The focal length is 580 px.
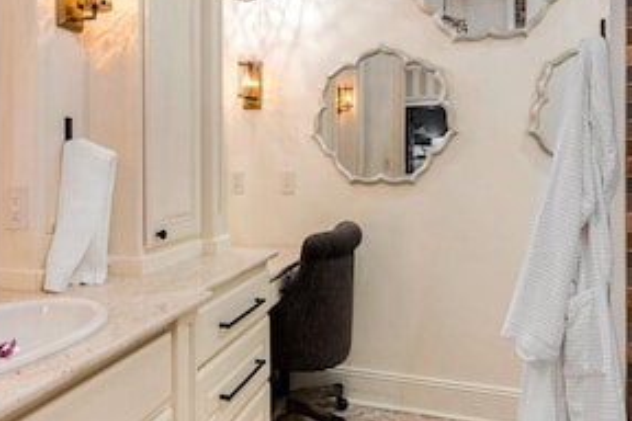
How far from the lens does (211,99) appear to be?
7.88ft

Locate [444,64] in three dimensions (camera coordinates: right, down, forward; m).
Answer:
(0.62, -0.74, 2.92)

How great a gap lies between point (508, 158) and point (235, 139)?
1.42 meters

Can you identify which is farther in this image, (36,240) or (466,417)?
(466,417)

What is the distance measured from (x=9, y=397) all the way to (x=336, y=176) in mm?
2337

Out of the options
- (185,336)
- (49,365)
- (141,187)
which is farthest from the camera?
(141,187)

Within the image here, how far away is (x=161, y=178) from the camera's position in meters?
2.07

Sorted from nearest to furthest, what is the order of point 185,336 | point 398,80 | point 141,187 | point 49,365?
1. point 49,365
2. point 185,336
3. point 141,187
4. point 398,80

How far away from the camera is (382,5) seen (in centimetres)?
296

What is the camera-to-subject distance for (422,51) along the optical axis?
294 centimetres

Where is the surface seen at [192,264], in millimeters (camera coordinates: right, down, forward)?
(-480, 193, 2163)

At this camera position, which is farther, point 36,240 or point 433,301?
point 433,301

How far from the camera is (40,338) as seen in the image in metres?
1.44

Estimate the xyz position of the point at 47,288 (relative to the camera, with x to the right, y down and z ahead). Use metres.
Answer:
(-0.80, 0.22, 1.64)

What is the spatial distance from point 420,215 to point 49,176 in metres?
1.88

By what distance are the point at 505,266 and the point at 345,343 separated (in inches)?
34.0

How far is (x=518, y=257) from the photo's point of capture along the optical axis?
2.93m

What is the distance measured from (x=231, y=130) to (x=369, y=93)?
80 centimetres

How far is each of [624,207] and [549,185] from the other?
203 millimetres

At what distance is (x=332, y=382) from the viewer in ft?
10.5

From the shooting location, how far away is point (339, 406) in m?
3.05

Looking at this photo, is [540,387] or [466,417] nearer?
[540,387]

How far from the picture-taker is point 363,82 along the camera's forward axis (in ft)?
9.92
